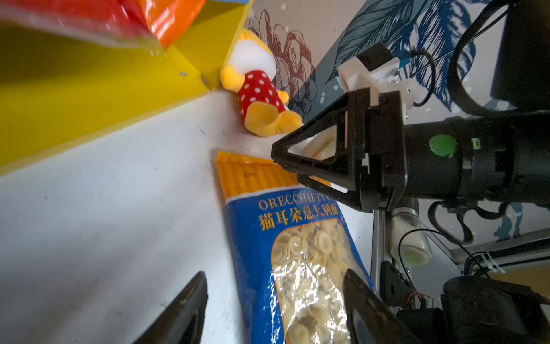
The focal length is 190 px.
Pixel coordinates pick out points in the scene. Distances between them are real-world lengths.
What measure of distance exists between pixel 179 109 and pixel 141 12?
0.17 m

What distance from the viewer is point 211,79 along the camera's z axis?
307 mm

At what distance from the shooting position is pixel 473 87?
34.1cm

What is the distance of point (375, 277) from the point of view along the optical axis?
1.038 feet

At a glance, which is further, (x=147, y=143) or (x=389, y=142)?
(x=147, y=143)

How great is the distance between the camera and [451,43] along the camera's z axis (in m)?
0.33

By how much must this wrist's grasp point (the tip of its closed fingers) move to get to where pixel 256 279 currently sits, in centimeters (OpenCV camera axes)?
(-1.6, 4.7, 8.7)

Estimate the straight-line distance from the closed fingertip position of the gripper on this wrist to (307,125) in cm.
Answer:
11.2

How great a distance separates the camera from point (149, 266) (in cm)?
16.5

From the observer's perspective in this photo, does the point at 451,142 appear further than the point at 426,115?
No

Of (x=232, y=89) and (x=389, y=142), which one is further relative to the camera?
(x=232, y=89)

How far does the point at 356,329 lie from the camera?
0.08m

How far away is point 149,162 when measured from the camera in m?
0.21

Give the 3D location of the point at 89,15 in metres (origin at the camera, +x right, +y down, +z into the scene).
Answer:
(-0.084, -0.065, 0.088)

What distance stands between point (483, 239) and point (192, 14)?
0.71m

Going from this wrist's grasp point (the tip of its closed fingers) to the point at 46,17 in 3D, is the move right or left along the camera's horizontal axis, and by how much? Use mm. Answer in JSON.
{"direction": "left", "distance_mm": 90}

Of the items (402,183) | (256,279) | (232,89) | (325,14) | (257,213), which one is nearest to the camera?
(402,183)

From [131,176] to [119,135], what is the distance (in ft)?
0.16

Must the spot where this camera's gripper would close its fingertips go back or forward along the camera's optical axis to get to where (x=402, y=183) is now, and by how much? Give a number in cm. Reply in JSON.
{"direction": "forward", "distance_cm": 2.2}

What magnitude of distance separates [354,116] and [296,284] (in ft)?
0.52

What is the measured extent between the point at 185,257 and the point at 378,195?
17.8 cm

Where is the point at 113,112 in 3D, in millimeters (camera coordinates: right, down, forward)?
(-169, -54, 203)

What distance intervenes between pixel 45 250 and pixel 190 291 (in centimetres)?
14.5

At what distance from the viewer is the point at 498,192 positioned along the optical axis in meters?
0.12

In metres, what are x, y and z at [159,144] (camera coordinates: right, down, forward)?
(-0.133, -0.025, 0.225)

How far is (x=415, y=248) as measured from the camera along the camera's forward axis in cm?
33.4

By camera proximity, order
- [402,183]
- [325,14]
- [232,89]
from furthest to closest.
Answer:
1. [325,14]
2. [232,89]
3. [402,183]
